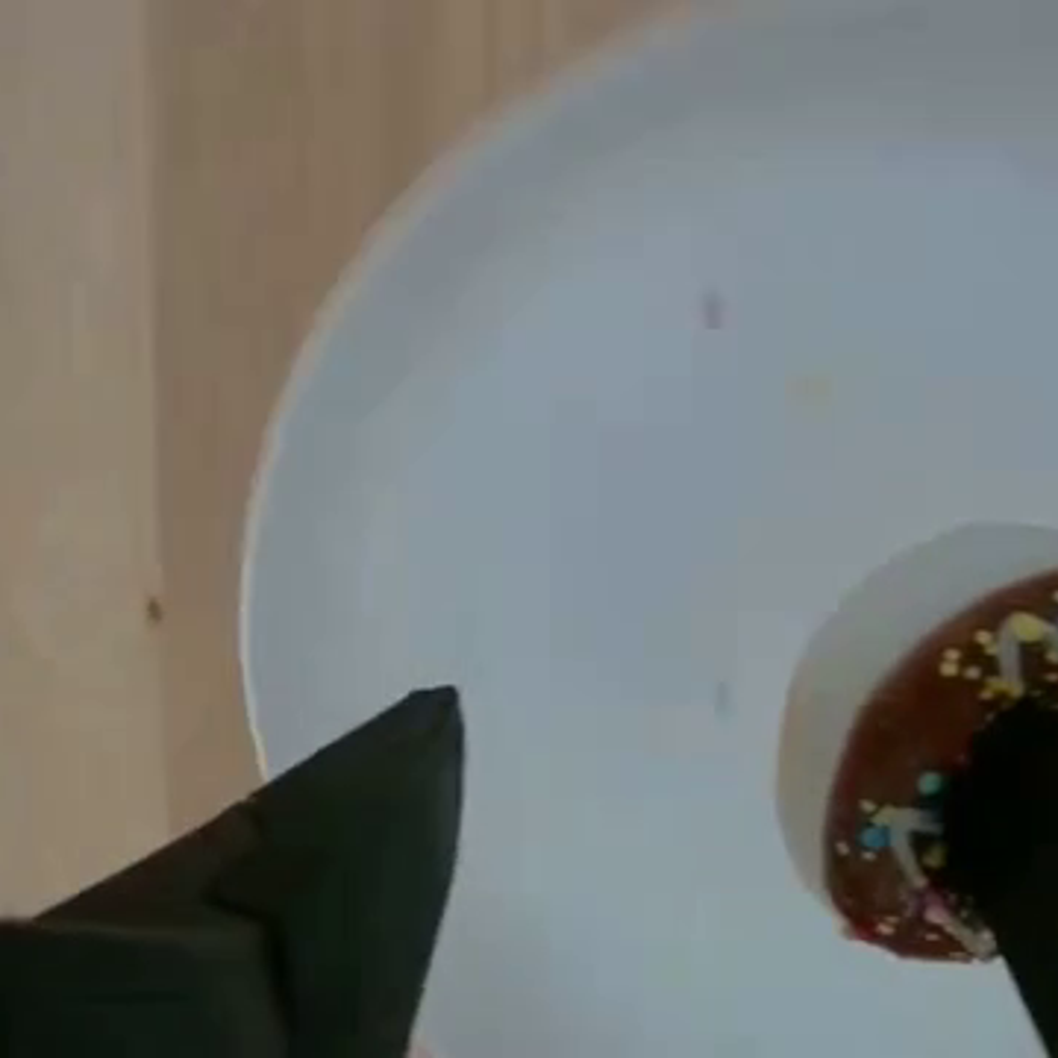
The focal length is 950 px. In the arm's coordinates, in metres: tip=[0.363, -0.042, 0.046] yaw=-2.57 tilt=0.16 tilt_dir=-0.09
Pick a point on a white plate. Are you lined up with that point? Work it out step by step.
White plate: pixel (900, 268)
Spot straight below the gripper: (704, 577)
Offset right in the picture ~ 0.027 m
Offset up in the picture ~ 0.049 m
Picture right, in the arm's axes = (cos(yaw), sin(yaw)) = (cos(-2.57), sin(-2.57)) = (-0.841, -0.541)
Picture up, in the arm's axes = (-sin(yaw), cos(yaw)) = (0.541, -0.841)
Move = offset right * picture right + offset up * picture up = 0.027 * (-0.841, -0.541) + 0.049 * (0.541, -0.841) = (0.004, -0.056) m
New position = tip + move = (0.363, -0.042) + (0.004, -0.056) = (0.367, -0.098) m
Length of the move = sqrt(0.004**2 + (-0.056)**2) = 0.056 m
Lined up (within 0.02 m)? 0.056 >= 0.02, so no
